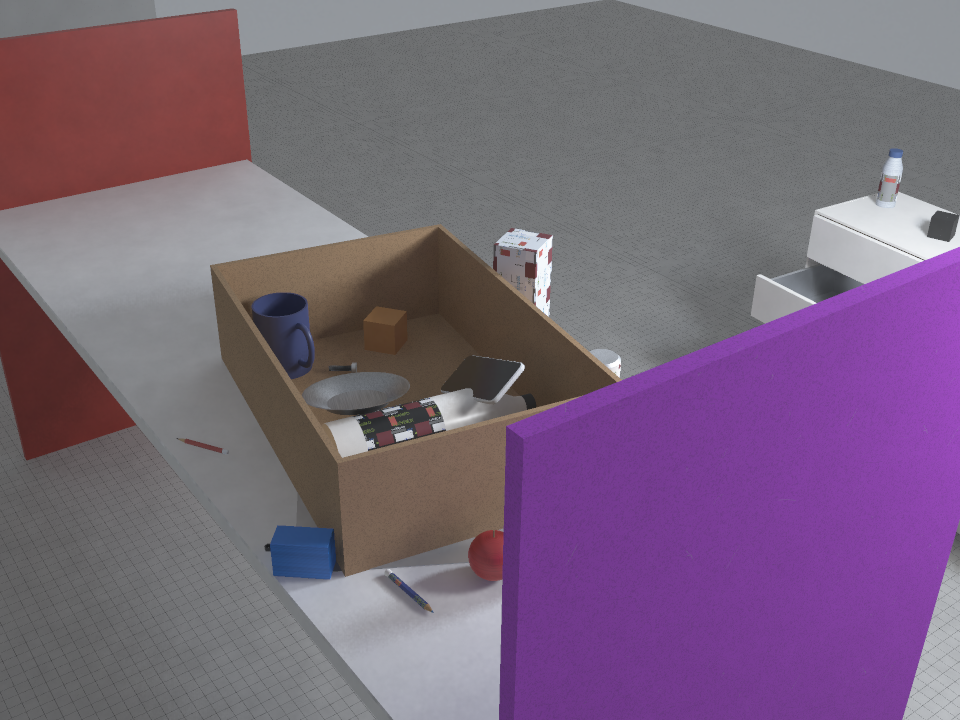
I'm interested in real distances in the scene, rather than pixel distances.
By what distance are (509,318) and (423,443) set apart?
16.99 inches

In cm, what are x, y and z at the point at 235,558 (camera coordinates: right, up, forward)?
(-52.3, -42.5, 233.2)

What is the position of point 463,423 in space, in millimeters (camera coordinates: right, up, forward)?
(-23, -88, 1516)

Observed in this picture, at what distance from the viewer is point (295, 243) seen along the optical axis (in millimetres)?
2220

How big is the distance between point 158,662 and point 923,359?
5.126 ft

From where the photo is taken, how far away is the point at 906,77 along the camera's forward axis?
18.782 ft

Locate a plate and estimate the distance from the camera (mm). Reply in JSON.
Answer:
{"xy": [356, 392], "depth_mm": 1573}

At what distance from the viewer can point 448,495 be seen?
1355 millimetres

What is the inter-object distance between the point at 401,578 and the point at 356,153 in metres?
3.483

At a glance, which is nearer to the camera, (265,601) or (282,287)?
(282,287)

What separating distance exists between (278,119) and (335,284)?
338.7 cm

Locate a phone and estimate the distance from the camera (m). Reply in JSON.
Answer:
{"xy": [484, 378], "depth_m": 1.556}

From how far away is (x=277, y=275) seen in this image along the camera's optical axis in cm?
177.4

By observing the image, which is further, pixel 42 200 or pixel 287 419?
pixel 42 200

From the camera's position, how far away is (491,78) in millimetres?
5634

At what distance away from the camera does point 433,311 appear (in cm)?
194.3

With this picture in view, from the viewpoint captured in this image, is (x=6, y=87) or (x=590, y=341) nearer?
(x=6, y=87)

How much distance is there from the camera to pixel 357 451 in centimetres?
145.6

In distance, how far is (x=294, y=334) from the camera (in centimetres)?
171.1
